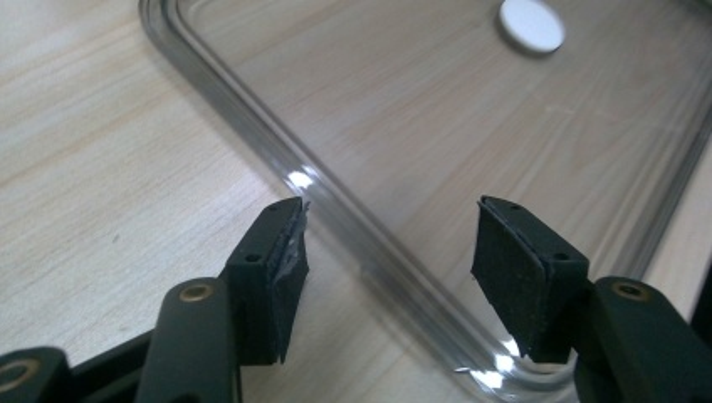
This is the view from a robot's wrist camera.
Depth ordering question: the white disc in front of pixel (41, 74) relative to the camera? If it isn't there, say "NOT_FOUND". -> no
